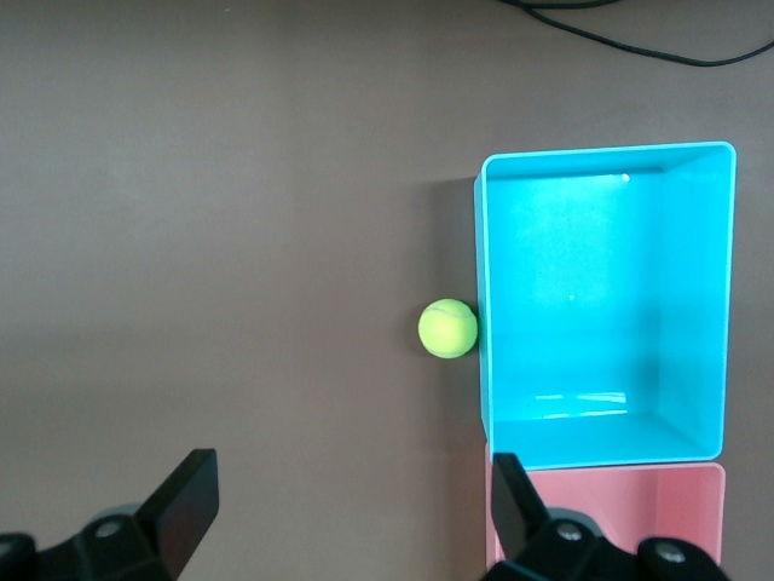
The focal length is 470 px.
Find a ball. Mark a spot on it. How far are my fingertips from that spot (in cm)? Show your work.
Where the fingertips would meet: at (359, 463), depth ~ 16.4 cm
Ball: at (448, 328), depth ~ 50.9 cm
Ahead = object depth - fingertip depth = 50.9 - 16.4 = 34.5 cm
Right of the fingertips ~ 7.4 cm
Down from the fingertips ~ -2.1 cm
Total distance = sqrt(ahead**2 + right**2 + down**2) = sqrt(34.5**2 + 7.4**2 + (-2.1)**2) = 35.3 cm
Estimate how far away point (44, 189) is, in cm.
54.1
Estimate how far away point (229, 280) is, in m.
0.554
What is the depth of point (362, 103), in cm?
52.7
